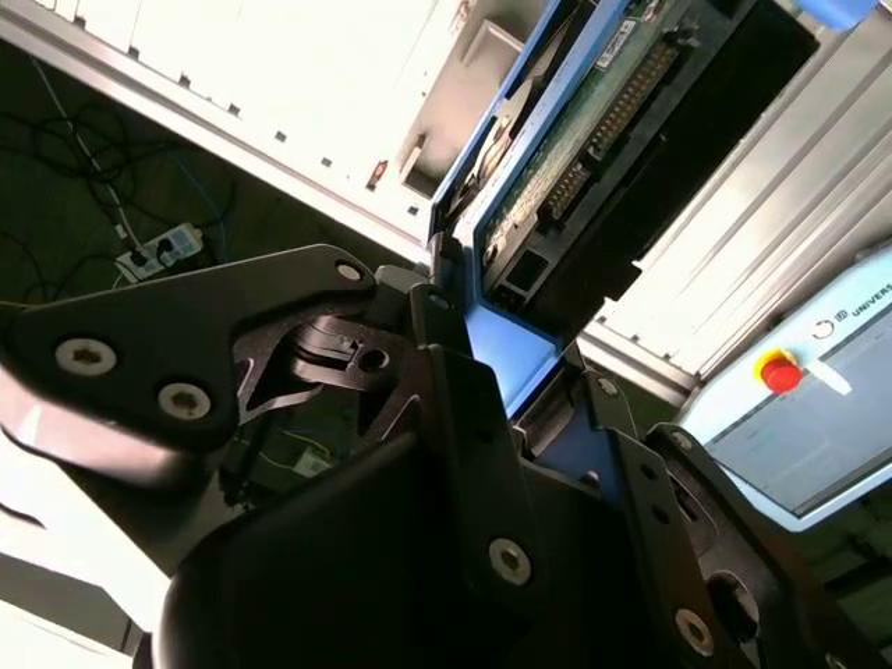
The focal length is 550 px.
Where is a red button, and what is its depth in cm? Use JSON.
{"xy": [782, 375], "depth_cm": 46.7}
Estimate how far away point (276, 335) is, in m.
0.10
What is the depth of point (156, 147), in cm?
124.2
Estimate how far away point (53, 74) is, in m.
1.17
